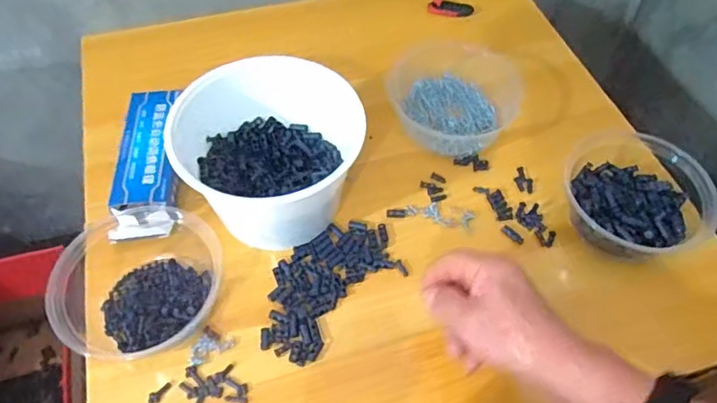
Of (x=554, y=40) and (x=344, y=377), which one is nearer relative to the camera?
(x=344, y=377)

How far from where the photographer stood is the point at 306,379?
18.20 inches

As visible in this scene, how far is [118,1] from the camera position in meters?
0.699

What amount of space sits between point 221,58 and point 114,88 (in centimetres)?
13.6

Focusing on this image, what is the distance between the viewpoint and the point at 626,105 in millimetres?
984

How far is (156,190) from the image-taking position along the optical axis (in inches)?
20.96

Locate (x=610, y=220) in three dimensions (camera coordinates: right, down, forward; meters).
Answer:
(0.231, 0.017, 0.507)

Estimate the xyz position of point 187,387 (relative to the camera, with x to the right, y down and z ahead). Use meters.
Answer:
(-0.142, 0.154, 0.460)

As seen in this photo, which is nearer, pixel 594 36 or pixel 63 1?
pixel 63 1

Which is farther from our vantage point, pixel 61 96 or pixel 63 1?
pixel 61 96

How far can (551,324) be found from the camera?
365mm

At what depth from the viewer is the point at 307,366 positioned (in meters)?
0.468

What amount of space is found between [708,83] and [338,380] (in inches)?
29.57

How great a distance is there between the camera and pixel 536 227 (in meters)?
0.543

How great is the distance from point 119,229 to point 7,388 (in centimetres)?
59.3

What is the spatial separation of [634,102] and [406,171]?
0.602m

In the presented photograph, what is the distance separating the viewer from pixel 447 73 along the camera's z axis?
0.640 meters

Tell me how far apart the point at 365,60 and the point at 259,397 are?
1.571ft

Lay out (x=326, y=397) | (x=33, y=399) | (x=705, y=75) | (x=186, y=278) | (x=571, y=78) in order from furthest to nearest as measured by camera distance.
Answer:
1. (x=33, y=399)
2. (x=705, y=75)
3. (x=571, y=78)
4. (x=186, y=278)
5. (x=326, y=397)

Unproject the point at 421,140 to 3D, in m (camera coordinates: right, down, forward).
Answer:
(0.068, -0.066, 0.593)

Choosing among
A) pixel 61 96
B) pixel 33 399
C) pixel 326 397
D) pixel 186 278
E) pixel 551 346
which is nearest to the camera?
pixel 551 346

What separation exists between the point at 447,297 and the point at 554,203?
20.2 centimetres

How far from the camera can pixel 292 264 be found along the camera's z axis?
518mm
